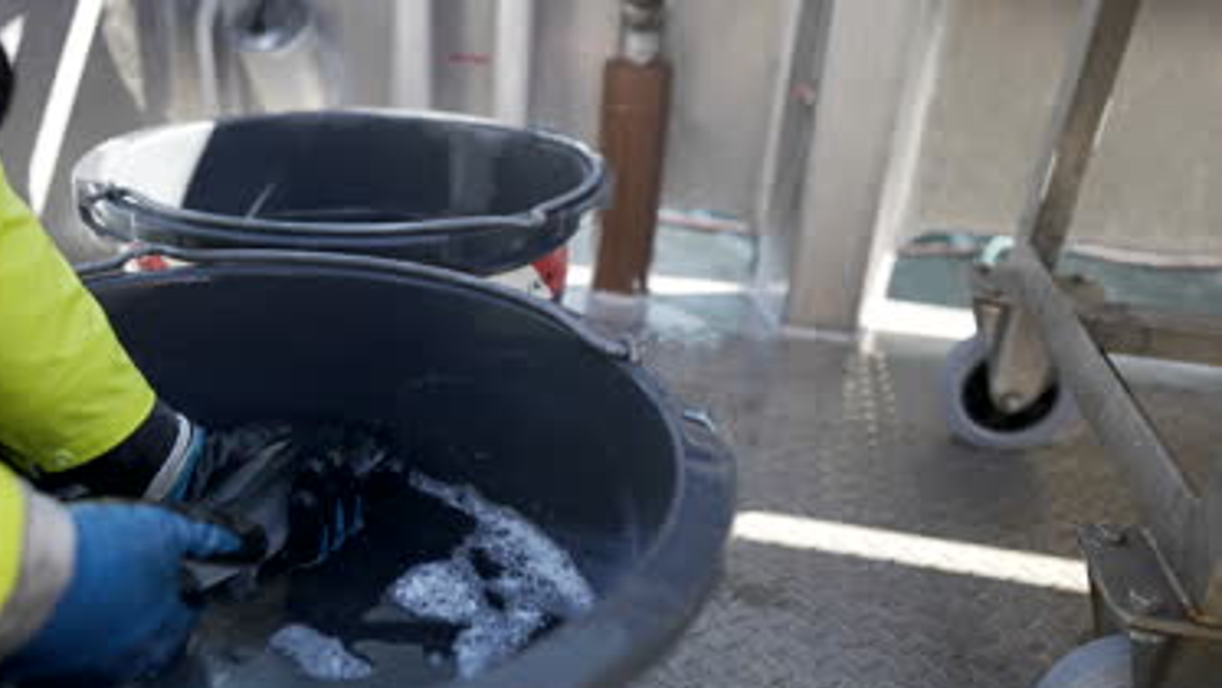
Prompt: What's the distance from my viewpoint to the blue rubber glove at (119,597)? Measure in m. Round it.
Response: 0.84 m

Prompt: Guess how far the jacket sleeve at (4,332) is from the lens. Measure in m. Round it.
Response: 0.98 m

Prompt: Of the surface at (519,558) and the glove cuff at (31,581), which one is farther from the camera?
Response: the surface at (519,558)

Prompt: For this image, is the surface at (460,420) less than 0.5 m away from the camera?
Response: nope

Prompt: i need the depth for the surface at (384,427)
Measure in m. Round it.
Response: 1.30 m

